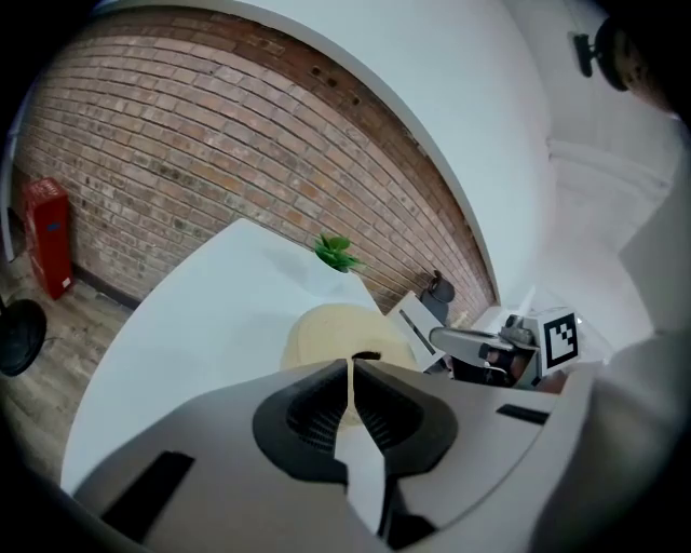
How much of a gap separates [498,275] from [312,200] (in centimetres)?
186.9

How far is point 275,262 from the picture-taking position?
45.2cm

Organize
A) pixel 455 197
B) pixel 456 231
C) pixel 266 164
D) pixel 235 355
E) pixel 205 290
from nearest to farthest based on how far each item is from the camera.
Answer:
pixel 235 355 → pixel 205 290 → pixel 266 164 → pixel 455 197 → pixel 456 231

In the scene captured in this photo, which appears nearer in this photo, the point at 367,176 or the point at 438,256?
the point at 367,176

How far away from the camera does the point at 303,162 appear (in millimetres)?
539

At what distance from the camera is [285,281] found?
1.344 feet

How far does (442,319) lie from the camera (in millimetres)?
1044

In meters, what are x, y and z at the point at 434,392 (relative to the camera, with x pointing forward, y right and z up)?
(0.060, 0.040, -0.052)

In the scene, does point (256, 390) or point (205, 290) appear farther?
point (205, 290)

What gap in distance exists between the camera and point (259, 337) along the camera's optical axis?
234 millimetres

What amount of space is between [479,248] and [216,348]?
63.43 inches

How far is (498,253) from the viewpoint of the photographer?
110.3 centimetres

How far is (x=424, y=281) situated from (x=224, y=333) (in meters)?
1.21

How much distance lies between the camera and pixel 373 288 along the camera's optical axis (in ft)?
3.29

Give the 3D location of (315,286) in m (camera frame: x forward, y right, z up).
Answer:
(0.421, -0.083, -0.022)

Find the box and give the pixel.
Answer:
(340,329)

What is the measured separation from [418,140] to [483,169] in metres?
0.42

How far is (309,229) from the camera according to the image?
687mm
